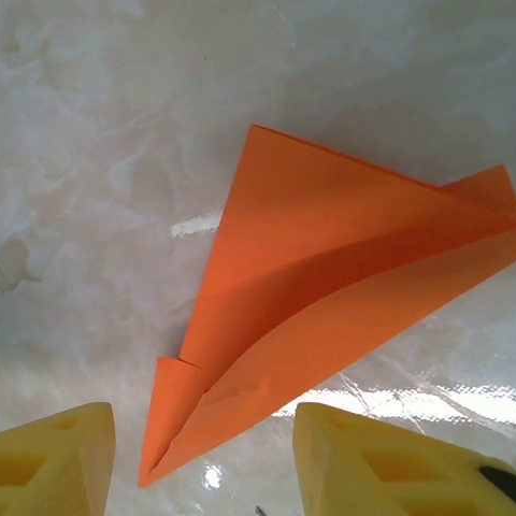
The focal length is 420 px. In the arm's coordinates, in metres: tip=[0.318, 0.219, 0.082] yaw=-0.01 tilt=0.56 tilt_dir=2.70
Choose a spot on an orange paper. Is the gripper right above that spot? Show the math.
Orange paper: pixel (339, 249)
Where the gripper would land: (297, 324)
Offset right in the picture ~ 0.012 m
Offset up in the picture ~ 0.028 m
Picture right, in the arm's axes = (cos(yaw), sin(yaw)) = (cos(-0.01), sin(-0.01)) = (1.000, -0.010)
Picture up, in the arm's axes = (-sin(yaw), cos(yaw)) = (0.010, 1.000)
Move = offset right * picture right + offset up * picture up = 0.012 * (1.000, -0.010) + 0.028 * (0.010, 1.000) = (0.012, 0.028) m
Goal = tip + move = (0.318, 0.219) + (0.012, 0.028) = (0.330, 0.247) m
Length of the move = sqrt(0.012**2 + 0.028**2) = 0.030 m
Lined up (within 0.02 m)? 0.030 >= 0.02, so no
